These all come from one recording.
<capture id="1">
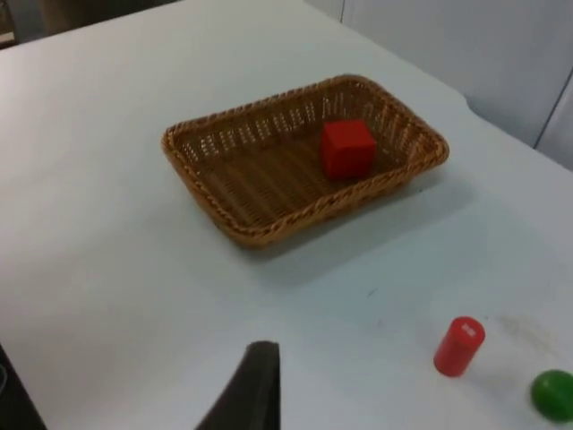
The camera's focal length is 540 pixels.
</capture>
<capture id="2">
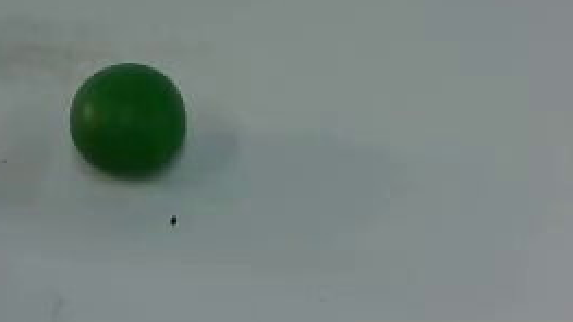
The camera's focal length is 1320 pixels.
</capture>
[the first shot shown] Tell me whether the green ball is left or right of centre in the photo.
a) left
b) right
b
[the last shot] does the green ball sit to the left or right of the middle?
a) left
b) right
a
